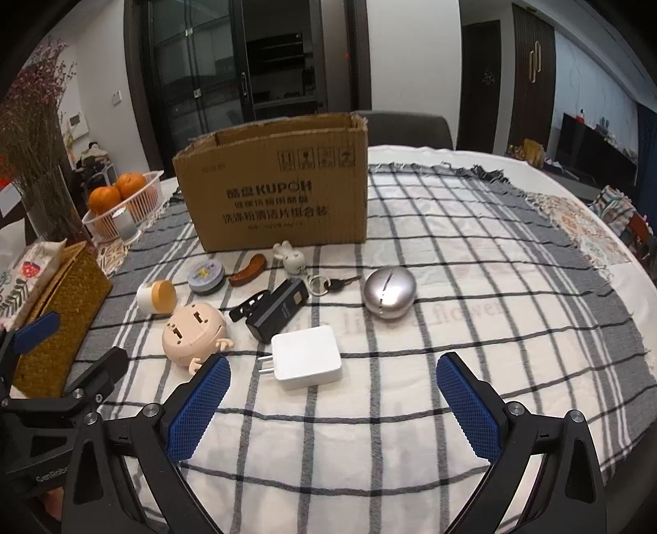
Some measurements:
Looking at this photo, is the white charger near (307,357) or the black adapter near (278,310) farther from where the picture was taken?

the black adapter

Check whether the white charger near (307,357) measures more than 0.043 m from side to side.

yes

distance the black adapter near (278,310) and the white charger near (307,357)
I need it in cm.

6 cm

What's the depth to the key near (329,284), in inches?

11 in

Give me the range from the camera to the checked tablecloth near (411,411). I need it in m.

0.18 m

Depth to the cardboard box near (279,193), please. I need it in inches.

11 in

